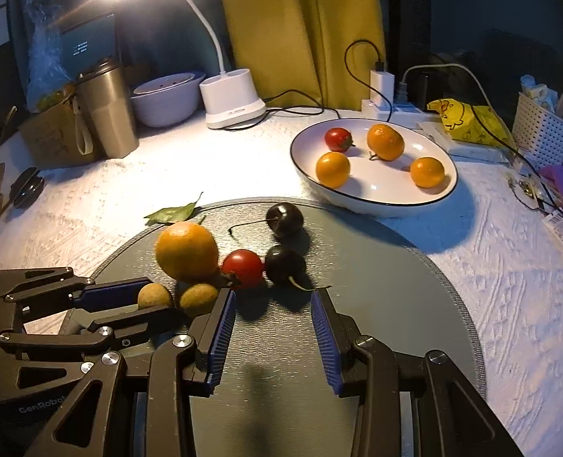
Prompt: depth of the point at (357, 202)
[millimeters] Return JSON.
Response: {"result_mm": 181}

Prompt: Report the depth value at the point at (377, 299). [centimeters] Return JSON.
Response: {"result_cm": 14.9}

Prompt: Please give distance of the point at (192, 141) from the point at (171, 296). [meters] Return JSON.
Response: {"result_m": 0.274}

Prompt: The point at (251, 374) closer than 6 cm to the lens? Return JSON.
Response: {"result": false}

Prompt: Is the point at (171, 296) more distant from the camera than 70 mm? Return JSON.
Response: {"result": true}

